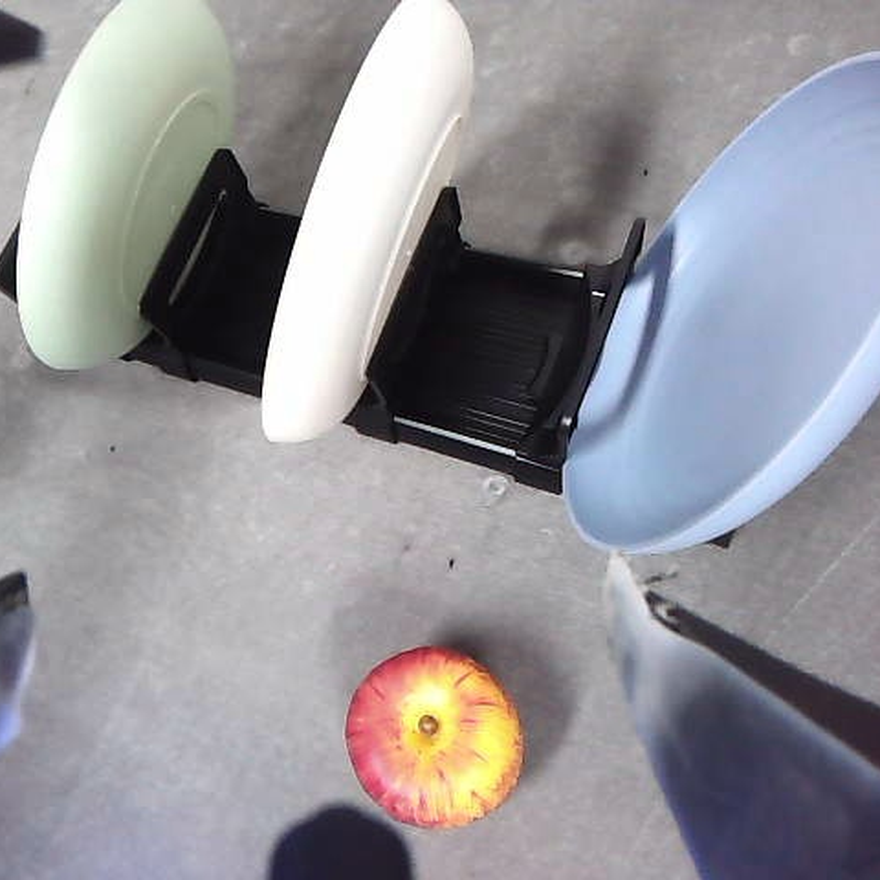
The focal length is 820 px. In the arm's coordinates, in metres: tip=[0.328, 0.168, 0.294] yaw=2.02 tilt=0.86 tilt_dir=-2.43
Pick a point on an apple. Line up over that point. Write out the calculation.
Apple: pixel (437, 739)
Where the gripper would land: (476, 738)
Gap right in the image ≈ -0.015 m
Gap up in the image ≈ -0.001 m
Image right, in the arm's axes = (cos(yaw), sin(yaw)) = (cos(2.02), sin(2.02)) = (-0.434, 0.901)
Image up, in the arm's axes = (-sin(yaw), cos(yaw)) = (-0.901, -0.434)
Move = gap right × image right + gap up × image up = -0.015 × (-0.434, 0.901) + (-0.001) × (-0.901, -0.434) = (0.007, -0.013) m
Goal = tip + move = (0.328, 0.168) + (0.007, -0.013) = (0.335, 0.155) m
Length of the move = √(0.007² + (-0.013)²) = 0.015 m
Already lined up (within 0.02 m)? 0.015 < 0.02, so yes
